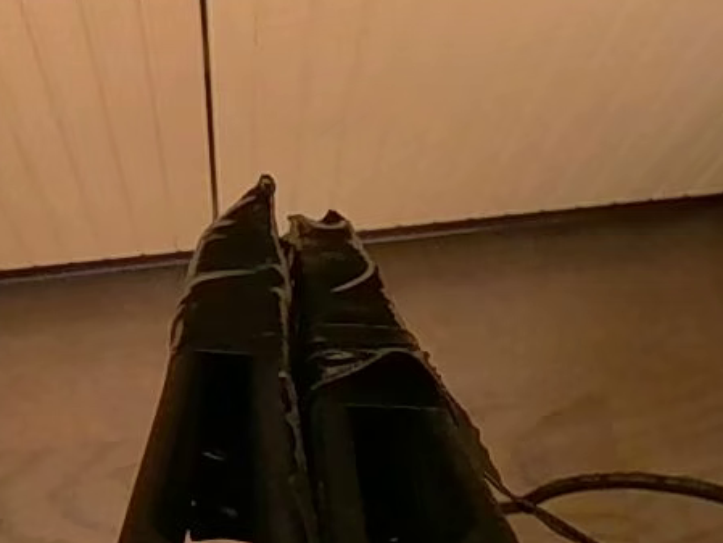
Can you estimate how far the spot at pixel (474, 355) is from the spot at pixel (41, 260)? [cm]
In the real scene, the spot at pixel (41, 260) and the spot at pixel (474, 355) are separated by 29.8 centimeters, point to point.

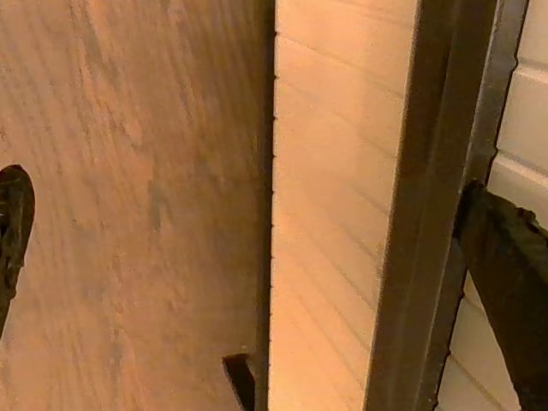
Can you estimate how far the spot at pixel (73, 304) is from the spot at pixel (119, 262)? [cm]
In the real scene, the spot at pixel (119, 262) and the spot at pixel (73, 304) are separated by 5.1 centimeters, point to point.

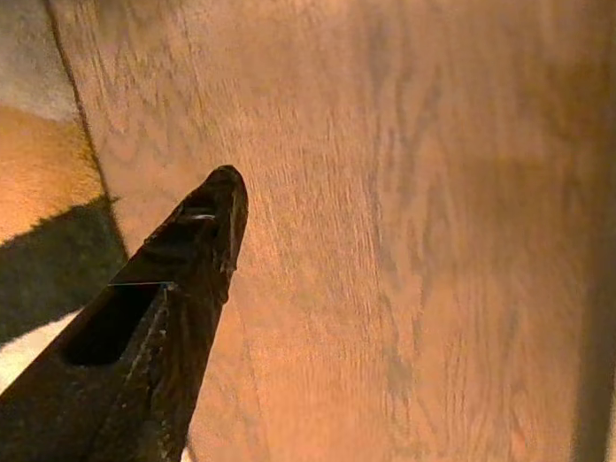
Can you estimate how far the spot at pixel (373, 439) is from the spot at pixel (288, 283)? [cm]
In the real scene, the spot at pixel (288, 283) and the spot at pixel (373, 439) are separated by 20.0 centimeters, point to point.

